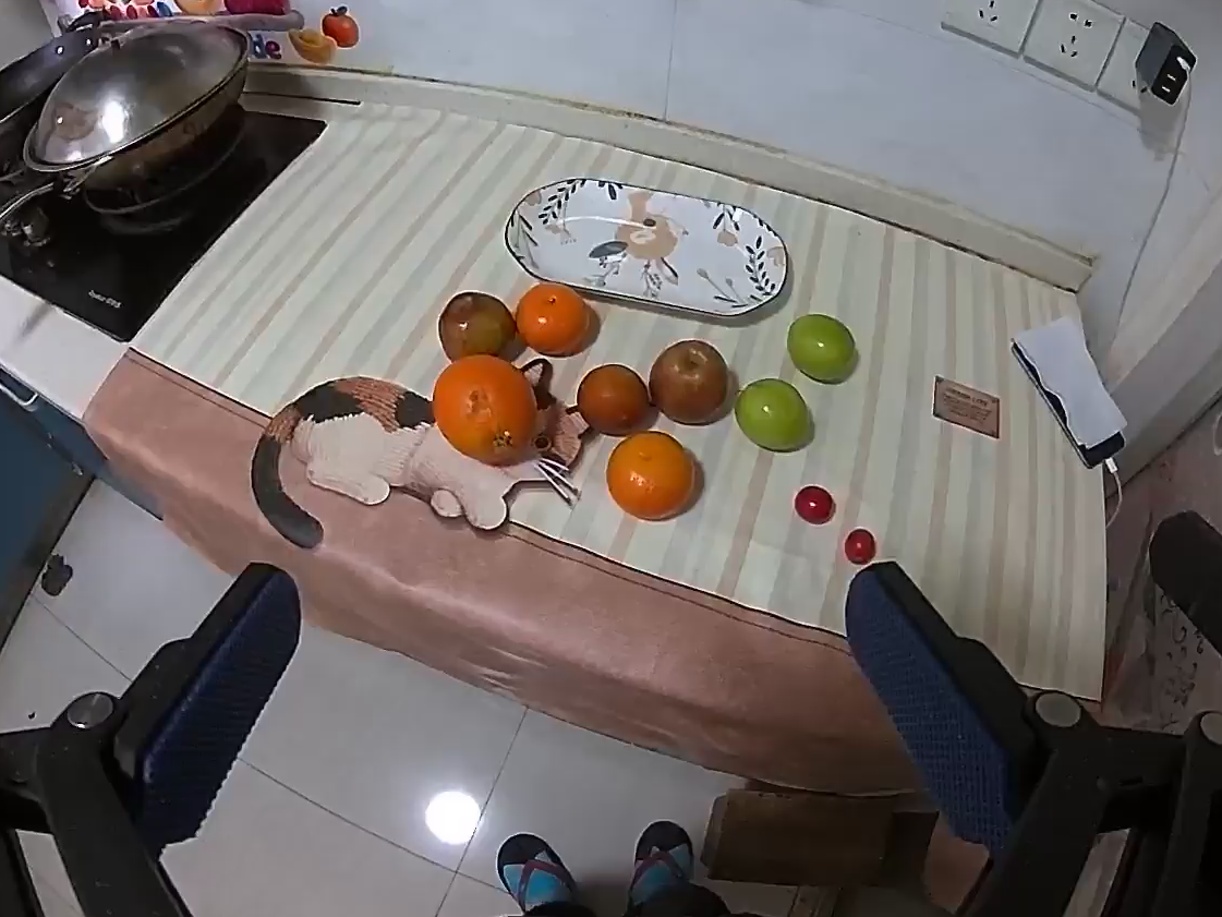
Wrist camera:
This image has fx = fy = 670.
the big orange near (483, 401) width across: 8 cm.
the oval floral plate near (616, 239) z-depth: 67 cm.
real length of the oval floral plate near (616, 239): 28 cm.
the big orange near (483, 401)/the wok near (156, 86) closer to camera: The big orange.
